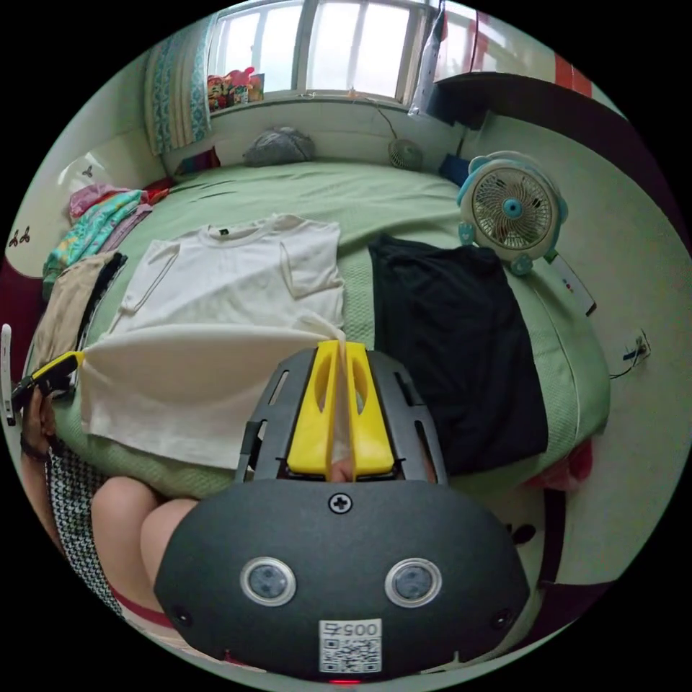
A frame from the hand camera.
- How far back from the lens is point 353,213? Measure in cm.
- ~41 cm
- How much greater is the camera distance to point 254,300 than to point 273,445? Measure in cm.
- ~19 cm
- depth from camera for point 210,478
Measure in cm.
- ~16 cm
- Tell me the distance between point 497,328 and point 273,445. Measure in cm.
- ~33 cm
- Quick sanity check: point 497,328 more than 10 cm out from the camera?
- yes
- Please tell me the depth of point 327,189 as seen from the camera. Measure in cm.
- ~53 cm
